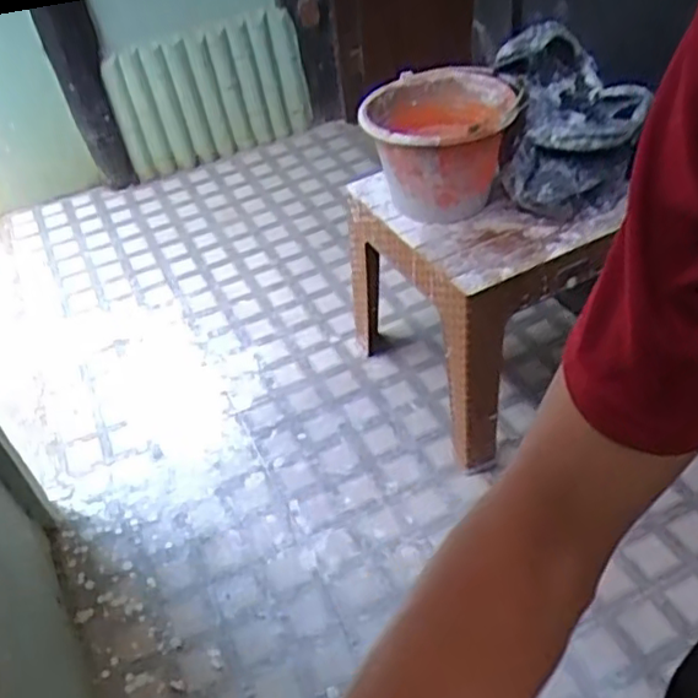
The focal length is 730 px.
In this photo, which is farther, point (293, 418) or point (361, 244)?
point (293, 418)

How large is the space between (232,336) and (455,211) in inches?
27.80

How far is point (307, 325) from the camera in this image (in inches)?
70.58

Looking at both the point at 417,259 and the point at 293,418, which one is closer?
the point at 417,259

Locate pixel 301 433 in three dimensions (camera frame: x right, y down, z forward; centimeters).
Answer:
(-10.2, 18.0, 155.4)

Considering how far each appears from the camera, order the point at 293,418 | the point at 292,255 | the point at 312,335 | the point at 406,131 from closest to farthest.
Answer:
the point at 406,131
the point at 293,418
the point at 312,335
the point at 292,255

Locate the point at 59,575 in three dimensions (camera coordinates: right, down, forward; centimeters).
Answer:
(-53.8, 42.2, 135.3)

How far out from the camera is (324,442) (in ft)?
5.081

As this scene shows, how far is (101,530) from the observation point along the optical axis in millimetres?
1416

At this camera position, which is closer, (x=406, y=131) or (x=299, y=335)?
(x=406, y=131)

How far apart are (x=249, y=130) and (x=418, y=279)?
1055 mm

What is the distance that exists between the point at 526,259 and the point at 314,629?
73.0 centimetres

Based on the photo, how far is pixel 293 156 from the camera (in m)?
2.193

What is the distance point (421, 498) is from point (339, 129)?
130.9 centimetres

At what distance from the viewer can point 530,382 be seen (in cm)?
166.7

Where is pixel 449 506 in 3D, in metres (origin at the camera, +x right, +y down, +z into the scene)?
(0.198, 0.309, 1.433)

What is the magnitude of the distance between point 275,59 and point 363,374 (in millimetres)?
851

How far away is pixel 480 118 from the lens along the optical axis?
124.9 cm

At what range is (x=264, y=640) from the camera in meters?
1.252

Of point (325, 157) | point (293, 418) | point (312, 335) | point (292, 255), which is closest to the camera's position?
point (293, 418)

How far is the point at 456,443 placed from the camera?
1.427 meters

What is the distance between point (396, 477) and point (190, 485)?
41.8 cm

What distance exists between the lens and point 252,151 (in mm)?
2195
